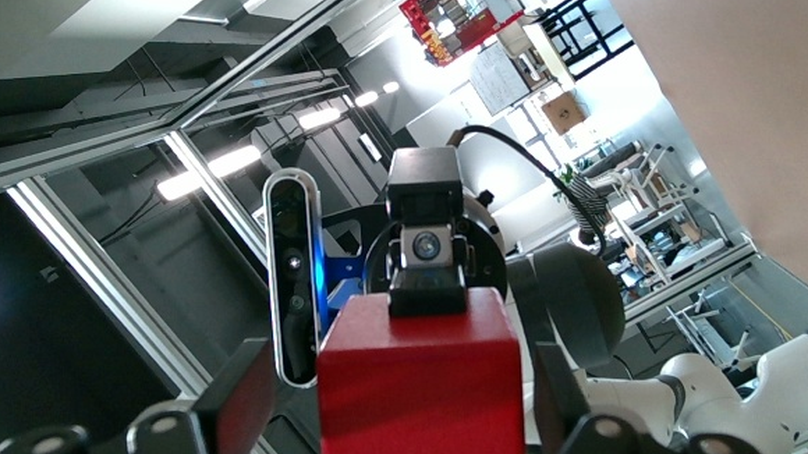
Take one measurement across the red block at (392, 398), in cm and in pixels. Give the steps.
True span ≈ 5.1 cm
Edges: (320, 402), (522, 392)
Apparent span = √((522 - 320)² + (402 - 392)²) = 202 px
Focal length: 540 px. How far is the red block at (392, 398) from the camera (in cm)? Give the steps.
Distance = focal length × true span / apparent span = 540 × 5.1 / 202 = 13.6 cm
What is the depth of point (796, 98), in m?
0.770
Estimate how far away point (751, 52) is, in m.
0.812
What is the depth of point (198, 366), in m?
1.021
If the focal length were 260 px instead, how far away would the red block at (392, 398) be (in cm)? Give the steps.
Distance = focal length × true span / apparent span = 260 × 5.1 / 202 = 6.6 cm
